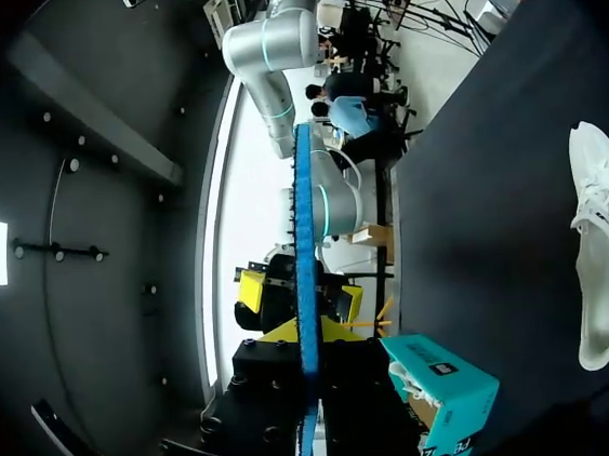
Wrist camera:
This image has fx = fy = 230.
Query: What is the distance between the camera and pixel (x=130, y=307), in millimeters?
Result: ~2087 millimeters
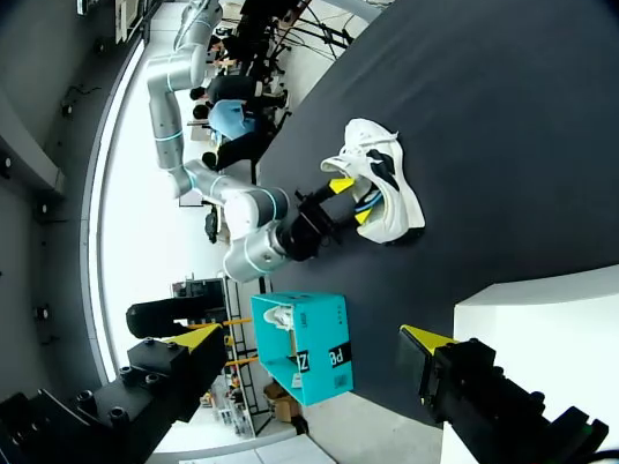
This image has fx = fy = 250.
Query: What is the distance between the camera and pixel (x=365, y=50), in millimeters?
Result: ~498 millimeters
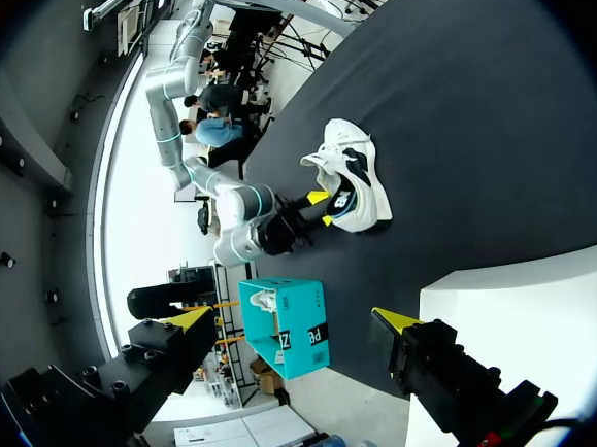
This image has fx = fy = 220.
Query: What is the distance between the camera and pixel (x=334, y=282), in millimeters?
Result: ~582 millimeters
